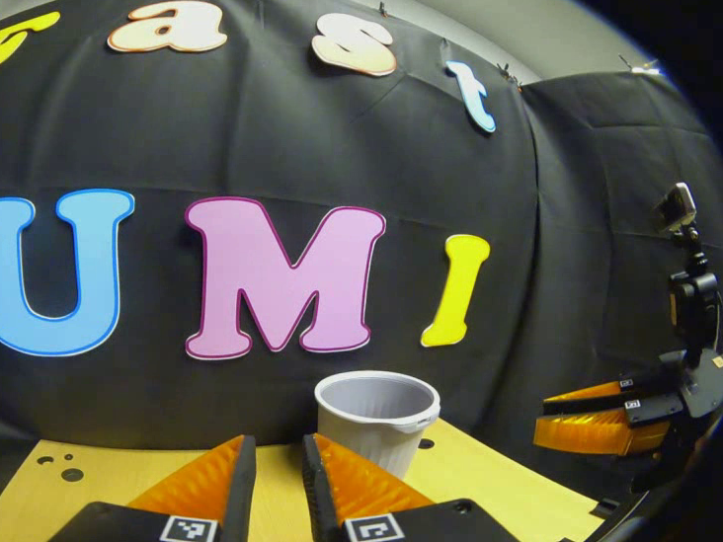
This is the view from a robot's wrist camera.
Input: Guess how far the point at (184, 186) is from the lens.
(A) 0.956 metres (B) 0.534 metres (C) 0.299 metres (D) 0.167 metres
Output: (C)
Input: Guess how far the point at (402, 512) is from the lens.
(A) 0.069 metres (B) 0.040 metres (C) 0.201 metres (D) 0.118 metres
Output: (A)
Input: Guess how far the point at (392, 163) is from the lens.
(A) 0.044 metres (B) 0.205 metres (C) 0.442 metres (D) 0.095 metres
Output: (C)
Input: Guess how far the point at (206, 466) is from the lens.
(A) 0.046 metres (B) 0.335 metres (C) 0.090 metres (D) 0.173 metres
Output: (C)
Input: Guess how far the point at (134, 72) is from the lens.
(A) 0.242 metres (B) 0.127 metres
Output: (A)
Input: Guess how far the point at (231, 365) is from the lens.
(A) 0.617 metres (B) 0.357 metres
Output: (B)
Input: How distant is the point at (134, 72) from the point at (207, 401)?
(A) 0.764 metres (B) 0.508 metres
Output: (B)
